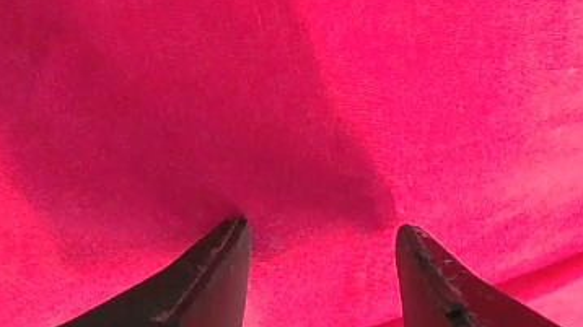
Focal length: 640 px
[request] How far is the cloth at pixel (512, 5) displaced sideways from the gripper fingers?
[reply] right by 1.6 in
[request] How much more must the gripper move forward for its fingers to be level with the cloth?
[reply] about 1.0 in
